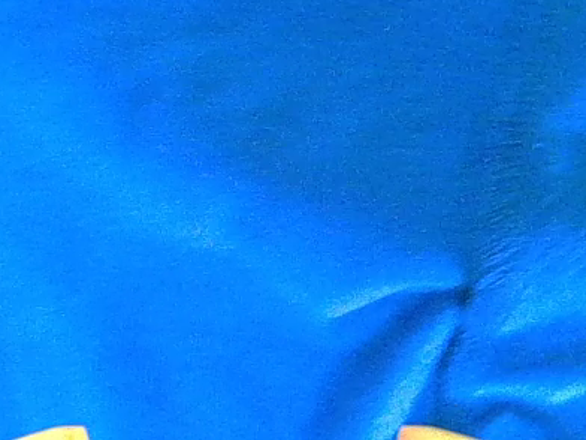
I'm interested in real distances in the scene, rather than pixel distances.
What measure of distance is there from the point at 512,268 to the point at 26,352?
0.150m

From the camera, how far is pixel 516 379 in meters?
0.130

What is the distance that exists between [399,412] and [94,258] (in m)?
0.099

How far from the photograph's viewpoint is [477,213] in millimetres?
132

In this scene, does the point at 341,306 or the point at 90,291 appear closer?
the point at 341,306

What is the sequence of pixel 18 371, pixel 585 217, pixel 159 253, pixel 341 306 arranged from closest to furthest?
pixel 585 217
pixel 341 306
pixel 159 253
pixel 18 371

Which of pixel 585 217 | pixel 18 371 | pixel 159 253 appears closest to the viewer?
pixel 585 217

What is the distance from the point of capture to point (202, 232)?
0.527ft

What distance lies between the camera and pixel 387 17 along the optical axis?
0.453 ft

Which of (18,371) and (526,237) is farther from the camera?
(18,371)

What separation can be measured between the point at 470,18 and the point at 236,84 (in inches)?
2.28

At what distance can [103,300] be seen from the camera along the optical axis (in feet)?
0.572

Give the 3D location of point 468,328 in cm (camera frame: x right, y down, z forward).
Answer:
(3.9, 2.4, 13.3)

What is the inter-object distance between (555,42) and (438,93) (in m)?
0.024

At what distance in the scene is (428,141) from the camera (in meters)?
0.136

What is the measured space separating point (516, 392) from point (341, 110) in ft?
0.244

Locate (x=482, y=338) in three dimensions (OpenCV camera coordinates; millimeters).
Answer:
(41, 26, 132)

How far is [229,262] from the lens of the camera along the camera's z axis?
0.517ft

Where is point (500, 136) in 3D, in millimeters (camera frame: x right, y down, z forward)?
(44, -18, 130)

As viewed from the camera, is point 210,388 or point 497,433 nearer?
point 497,433

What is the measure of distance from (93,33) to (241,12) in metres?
0.049

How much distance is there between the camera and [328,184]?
0.145 m

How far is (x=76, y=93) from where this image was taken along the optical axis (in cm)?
17.6
